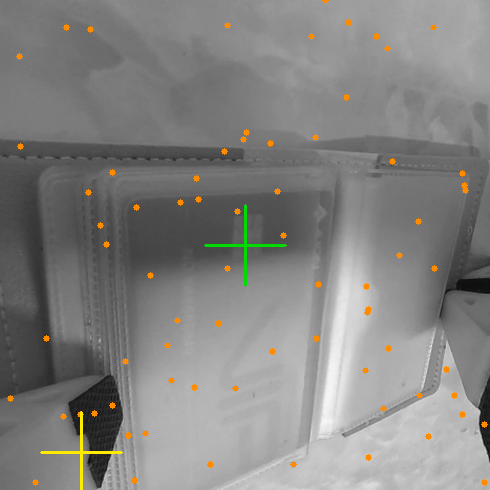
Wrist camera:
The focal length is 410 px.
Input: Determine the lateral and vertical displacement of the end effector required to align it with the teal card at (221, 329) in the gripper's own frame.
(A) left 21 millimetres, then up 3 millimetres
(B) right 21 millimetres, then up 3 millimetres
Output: (A) left 21 millimetres, then up 3 millimetres
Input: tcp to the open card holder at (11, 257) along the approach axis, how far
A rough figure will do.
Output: 6 millimetres.
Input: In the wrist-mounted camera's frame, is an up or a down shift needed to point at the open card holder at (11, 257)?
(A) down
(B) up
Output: (B) up
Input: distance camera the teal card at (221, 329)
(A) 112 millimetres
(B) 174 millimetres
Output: (A) 112 millimetres
